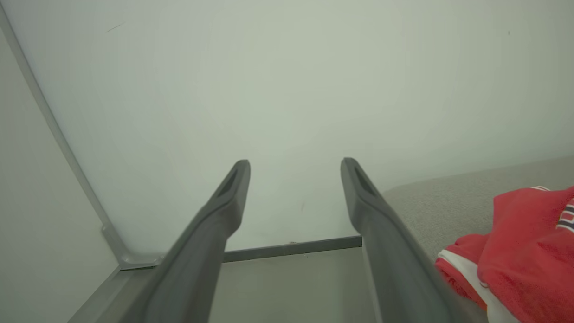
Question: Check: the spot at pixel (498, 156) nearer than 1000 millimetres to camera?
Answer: yep

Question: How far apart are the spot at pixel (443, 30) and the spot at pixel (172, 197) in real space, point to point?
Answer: approx. 942 millimetres

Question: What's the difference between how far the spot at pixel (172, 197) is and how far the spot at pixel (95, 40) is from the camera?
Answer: approx. 174 millimetres

